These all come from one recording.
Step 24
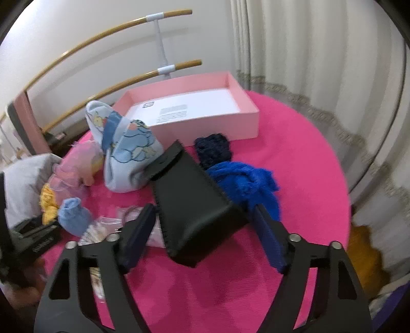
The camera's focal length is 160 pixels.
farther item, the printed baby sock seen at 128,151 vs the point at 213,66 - The point at 213,66.
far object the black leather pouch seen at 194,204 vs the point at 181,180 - The point at 181,180.
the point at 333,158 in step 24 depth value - 18.4 centimeters.
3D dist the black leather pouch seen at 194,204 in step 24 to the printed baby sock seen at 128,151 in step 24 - 11.7 centimeters.
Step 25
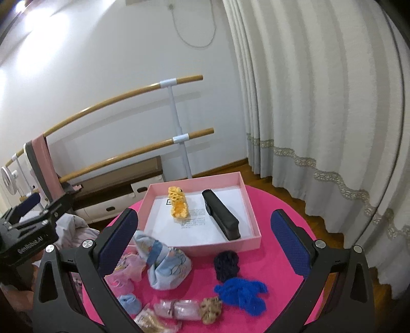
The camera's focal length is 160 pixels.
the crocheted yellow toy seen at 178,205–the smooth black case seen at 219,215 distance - 13.5 centimeters.
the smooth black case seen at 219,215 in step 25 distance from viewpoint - 31.6 centimeters.
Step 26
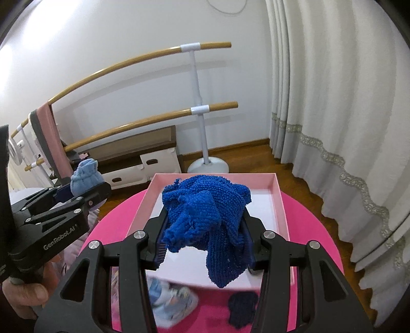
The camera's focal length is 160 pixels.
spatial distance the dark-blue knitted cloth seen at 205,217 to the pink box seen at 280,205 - 25.0 centimeters.
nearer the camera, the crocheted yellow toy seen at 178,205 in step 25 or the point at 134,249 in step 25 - The point at 134,249 in step 25.
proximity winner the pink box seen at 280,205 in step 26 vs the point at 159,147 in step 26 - The pink box seen at 280,205 in step 26.
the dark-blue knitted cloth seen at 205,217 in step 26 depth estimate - 7.6 centimeters.
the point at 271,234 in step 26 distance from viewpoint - 7.1 centimeters.
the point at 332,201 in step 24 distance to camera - 14.1 centimeters.
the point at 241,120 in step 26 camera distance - 152.9 centimeters.
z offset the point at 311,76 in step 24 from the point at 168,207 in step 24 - 55.5 centimeters.
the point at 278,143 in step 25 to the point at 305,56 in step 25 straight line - 71.4 centimeters.
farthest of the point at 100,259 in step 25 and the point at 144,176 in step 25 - The point at 144,176 in step 25.
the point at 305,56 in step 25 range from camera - 62.8 centimeters.
